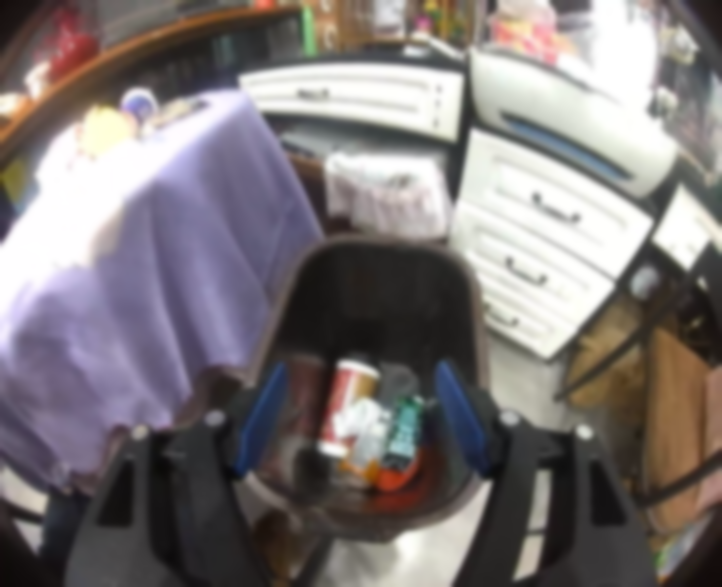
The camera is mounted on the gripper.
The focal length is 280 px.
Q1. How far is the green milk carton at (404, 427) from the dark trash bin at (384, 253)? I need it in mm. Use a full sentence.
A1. Taking depth into account, the green milk carton at (404, 427) and the dark trash bin at (384, 253) are 237 mm apart.

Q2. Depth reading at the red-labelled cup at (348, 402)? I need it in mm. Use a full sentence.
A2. The distance between the lens and the red-labelled cup at (348, 402) is 417 mm.

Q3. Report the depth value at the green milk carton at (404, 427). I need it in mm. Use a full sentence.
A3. The green milk carton at (404, 427) is at a depth of 349 mm.

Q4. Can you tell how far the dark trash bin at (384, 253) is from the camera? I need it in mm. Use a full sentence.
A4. The dark trash bin at (384, 253) appears at a camera distance of 337 mm.

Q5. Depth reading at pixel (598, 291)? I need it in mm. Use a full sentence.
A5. By my estimate, pixel (598, 291) is 457 mm from the camera.

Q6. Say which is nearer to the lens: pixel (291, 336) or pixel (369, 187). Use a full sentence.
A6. Of the two, pixel (291, 336) and pixel (369, 187), the one nearest the camera is pixel (291, 336).

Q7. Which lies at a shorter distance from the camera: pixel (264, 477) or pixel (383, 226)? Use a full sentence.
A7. Between pixel (264, 477) and pixel (383, 226), the one that comes first in depth is pixel (264, 477).

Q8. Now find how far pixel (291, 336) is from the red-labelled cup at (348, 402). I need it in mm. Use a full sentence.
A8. Measured point to point, the red-labelled cup at (348, 402) and pixel (291, 336) are 187 mm apart.

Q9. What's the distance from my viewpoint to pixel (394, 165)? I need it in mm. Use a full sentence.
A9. In camera coordinates, pixel (394, 165) has a depth of 595 mm.

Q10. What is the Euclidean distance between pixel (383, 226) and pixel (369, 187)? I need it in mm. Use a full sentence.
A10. The estimated distance from pixel (369, 187) to pixel (383, 226) is 115 mm.

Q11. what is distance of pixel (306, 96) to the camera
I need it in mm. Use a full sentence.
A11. The camera is separated from pixel (306, 96) by 603 mm.

